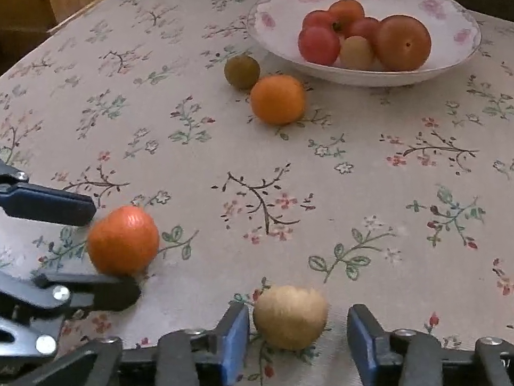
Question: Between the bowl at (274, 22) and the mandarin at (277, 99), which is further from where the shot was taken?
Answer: I think the bowl.

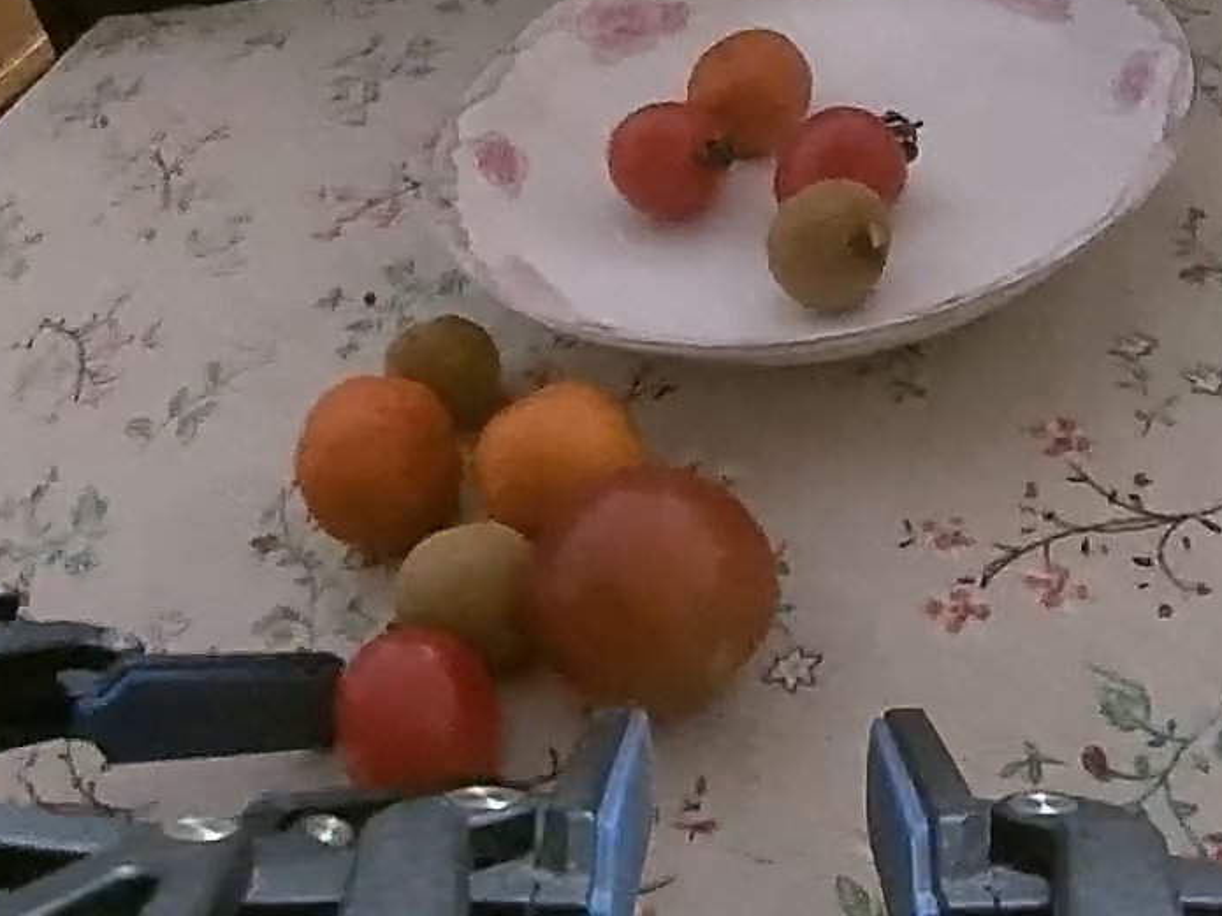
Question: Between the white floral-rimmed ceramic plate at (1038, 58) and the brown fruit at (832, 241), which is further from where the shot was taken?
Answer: I think the white floral-rimmed ceramic plate.

